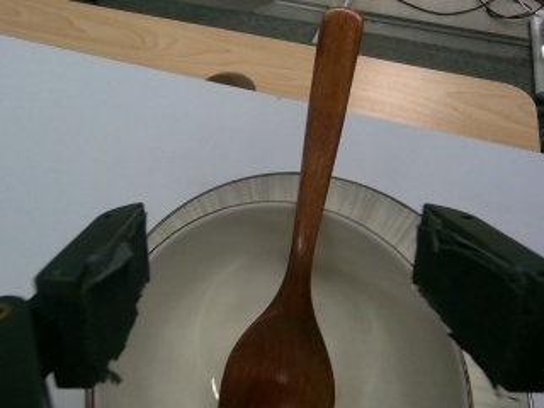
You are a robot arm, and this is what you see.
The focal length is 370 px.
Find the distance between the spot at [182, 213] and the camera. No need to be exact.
Maybe 19 centimetres.
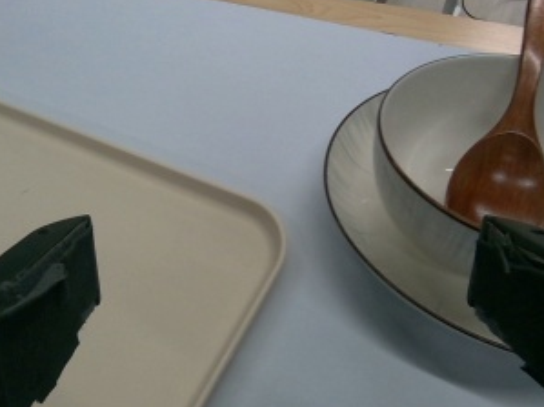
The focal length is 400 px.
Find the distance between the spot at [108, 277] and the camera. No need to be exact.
Maybe 21 centimetres.
